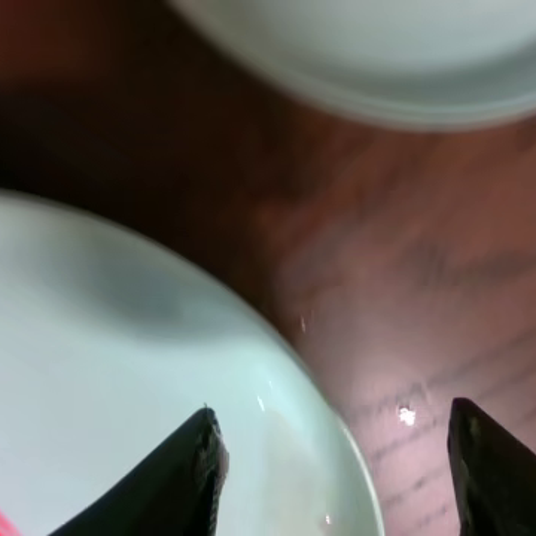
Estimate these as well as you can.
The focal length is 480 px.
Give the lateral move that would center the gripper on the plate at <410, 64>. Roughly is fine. right: 0.03 metres
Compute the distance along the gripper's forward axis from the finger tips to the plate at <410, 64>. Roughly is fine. 0.09 metres
